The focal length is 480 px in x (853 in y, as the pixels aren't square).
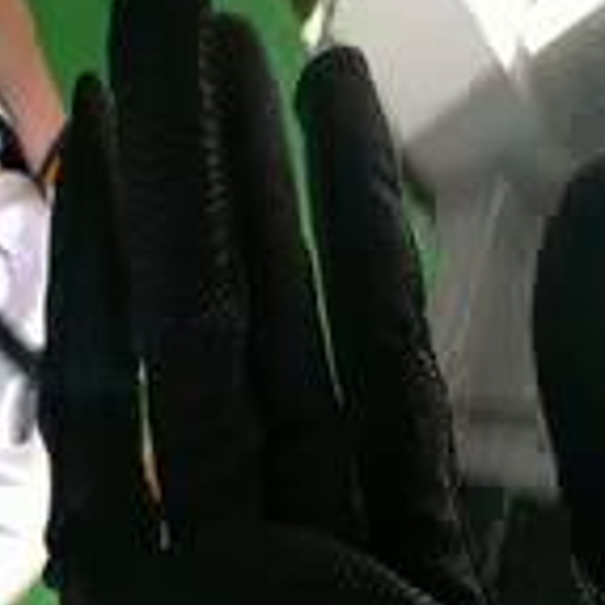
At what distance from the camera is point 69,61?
956 millimetres

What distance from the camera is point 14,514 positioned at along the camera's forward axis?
757 millimetres

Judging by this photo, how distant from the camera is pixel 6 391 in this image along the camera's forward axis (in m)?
0.731

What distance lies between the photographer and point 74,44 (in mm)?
960

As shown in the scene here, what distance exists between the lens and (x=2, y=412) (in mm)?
730

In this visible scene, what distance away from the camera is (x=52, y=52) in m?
0.942
